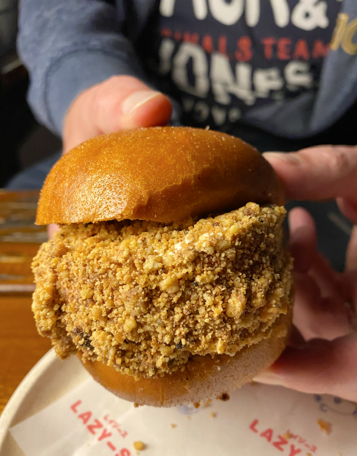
- the bottom bun vs the point at (135, 102) farther: the point at (135, 102)
- the sandwich near (164, 263) depth: 179mm
- camera range to the point at (209, 193): 190mm
- the point at (191, 339) depth: 186mm
- measured depth of the point at (173, 329): 183mm
- 3D distance between the sandwich near (164, 263) and the bottom bun near (196, 373): 51mm
